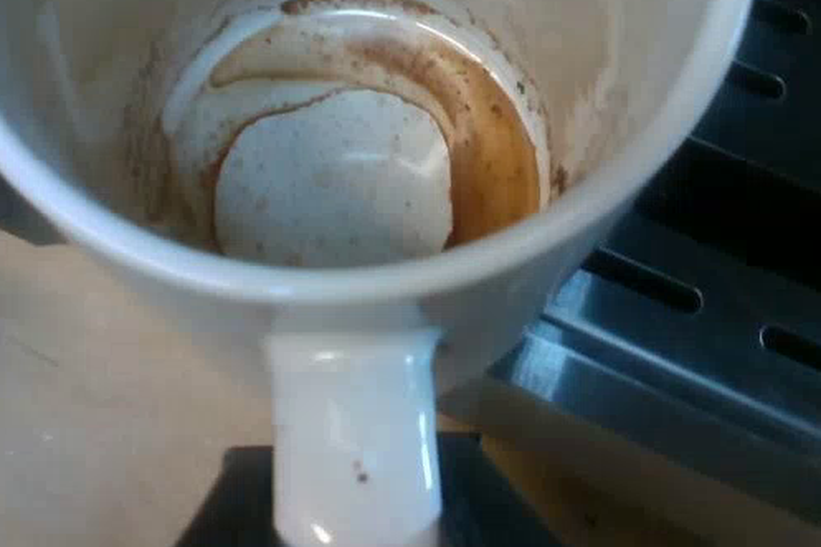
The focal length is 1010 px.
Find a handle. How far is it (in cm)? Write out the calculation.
Position in the image: (354, 481)
Edge pixels: (274, 498), (439, 495)
Apparent size = √((439 − 274)² + (498 − 495)²) = 165 px
Real size ≈ 1.5 cm
Distance from the camera = focal length × real size / apparent size = 1010 × 1.5 / 165 = 9.2 cm
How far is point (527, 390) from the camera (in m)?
0.196
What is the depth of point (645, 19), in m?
0.118
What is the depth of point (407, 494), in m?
0.093
